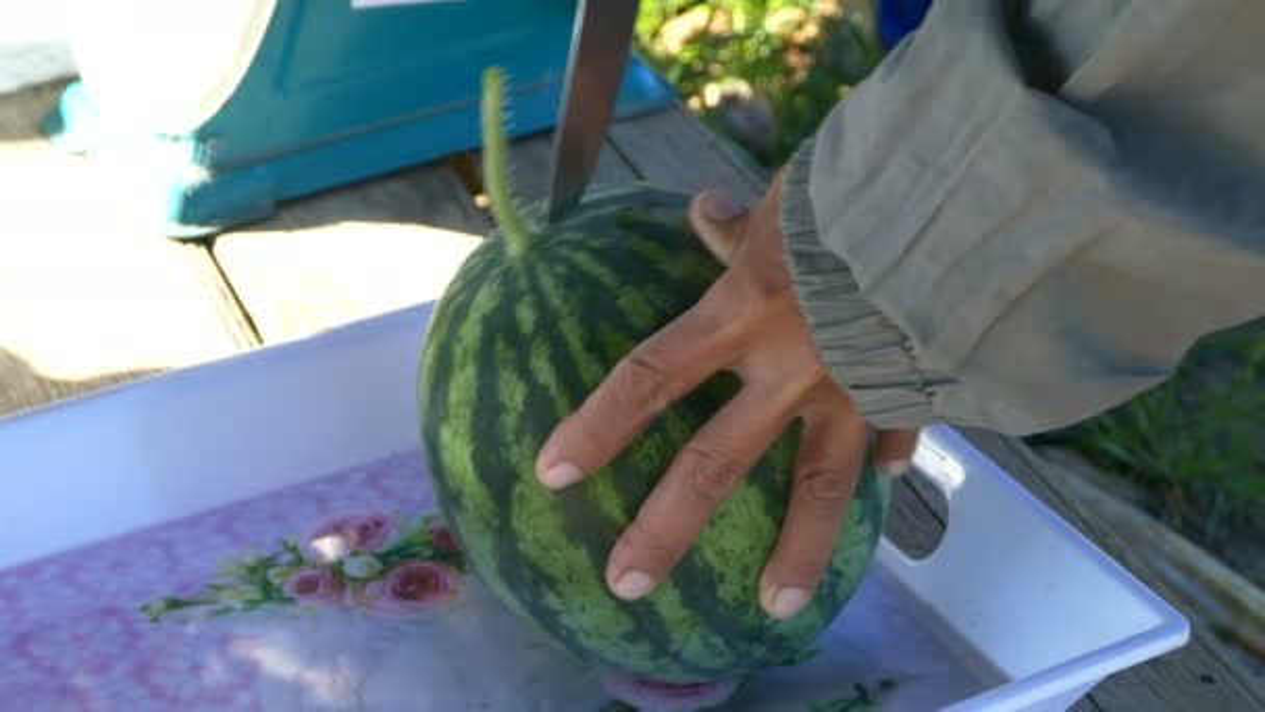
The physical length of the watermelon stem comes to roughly 9 centimeters.
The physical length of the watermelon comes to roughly 29 centimeters.
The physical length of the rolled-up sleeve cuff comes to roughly 12 centimeters.
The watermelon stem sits 115 centimeters from the camera.
